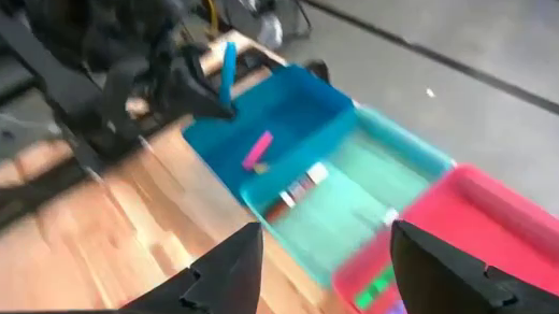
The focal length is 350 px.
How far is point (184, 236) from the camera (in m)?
0.55
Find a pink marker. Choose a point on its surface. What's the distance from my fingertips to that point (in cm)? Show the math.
Where the fingertips would meet: at (330, 236), depth ≈ 10.9 cm
Pink marker: at (263, 142), depth ≈ 63.0 cm
Ahead = object depth - fingertip depth = 63.0 - 10.9 = 52.1 cm
Right of the fingertips ≈ -6.9 cm
Down from the fingertips ≈ -8.1 cm
Straight-line distance = √(ahead² + right² + down²) = √(52.1² + (-6.9)² + (-8.1)²) = 53.2 cm
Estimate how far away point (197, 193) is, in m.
0.60
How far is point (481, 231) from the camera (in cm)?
47.7
